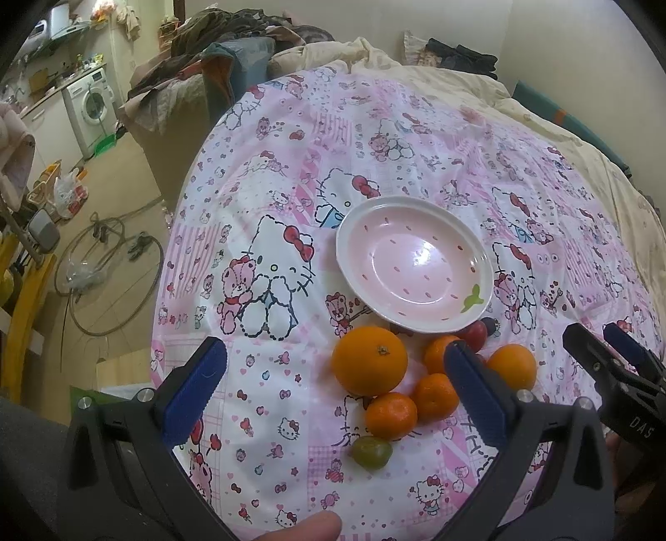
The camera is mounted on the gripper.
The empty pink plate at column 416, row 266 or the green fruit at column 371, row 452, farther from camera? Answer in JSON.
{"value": "empty pink plate"}

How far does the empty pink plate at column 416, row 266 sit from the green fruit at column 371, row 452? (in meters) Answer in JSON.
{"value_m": 0.219}

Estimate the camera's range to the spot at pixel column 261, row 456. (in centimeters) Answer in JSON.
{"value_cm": 15.4}

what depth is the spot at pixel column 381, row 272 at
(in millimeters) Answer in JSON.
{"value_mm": 295}

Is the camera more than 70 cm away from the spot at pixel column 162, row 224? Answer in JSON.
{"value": true}

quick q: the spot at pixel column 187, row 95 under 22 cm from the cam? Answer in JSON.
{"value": false}

